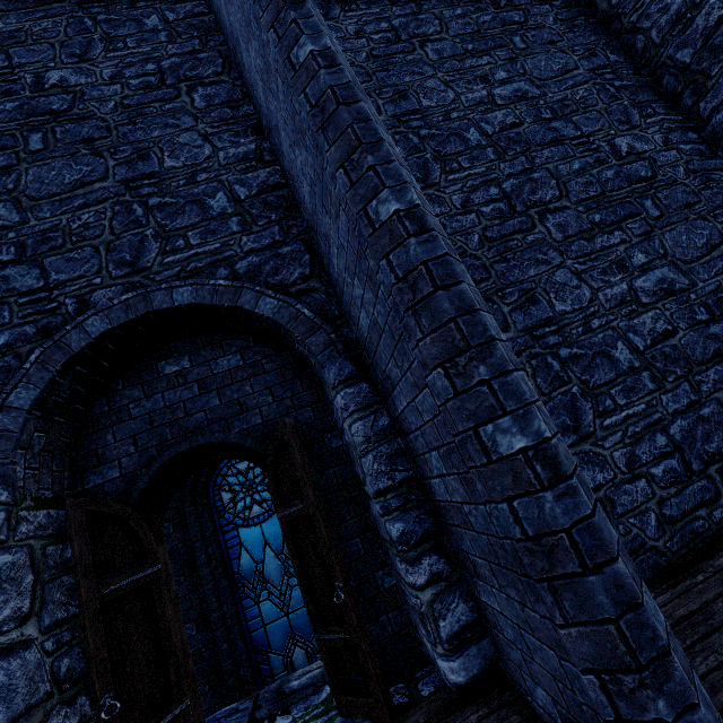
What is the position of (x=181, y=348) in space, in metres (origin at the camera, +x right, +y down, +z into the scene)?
(-2.16, -0.16, 4.32)

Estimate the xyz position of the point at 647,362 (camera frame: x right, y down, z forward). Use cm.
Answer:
(321, 1, 405)

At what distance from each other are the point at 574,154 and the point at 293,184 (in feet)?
13.1

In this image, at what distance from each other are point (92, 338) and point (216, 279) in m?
1.30

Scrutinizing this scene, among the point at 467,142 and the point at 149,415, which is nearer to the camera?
the point at 149,415

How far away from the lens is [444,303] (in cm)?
198

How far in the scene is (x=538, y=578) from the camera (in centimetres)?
169

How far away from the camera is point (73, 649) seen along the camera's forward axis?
3.06 m

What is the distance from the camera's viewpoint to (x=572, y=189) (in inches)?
191

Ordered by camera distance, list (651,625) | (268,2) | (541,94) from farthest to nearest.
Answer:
(541,94), (268,2), (651,625)

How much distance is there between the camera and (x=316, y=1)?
575 centimetres

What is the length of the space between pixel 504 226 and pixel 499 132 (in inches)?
64.6

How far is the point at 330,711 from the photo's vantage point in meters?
3.44

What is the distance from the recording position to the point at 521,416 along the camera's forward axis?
180cm

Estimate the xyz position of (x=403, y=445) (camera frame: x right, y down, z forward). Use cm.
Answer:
(39, 78, 334)

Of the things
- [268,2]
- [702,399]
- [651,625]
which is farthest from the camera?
[702,399]

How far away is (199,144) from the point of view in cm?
455

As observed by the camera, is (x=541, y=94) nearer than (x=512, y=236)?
No

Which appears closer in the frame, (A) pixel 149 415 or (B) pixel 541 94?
(A) pixel 149 415

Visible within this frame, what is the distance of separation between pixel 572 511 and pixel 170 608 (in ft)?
12.8

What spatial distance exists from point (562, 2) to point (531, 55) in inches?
67.3

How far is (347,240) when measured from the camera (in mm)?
2826

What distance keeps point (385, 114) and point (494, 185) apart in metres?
1.82
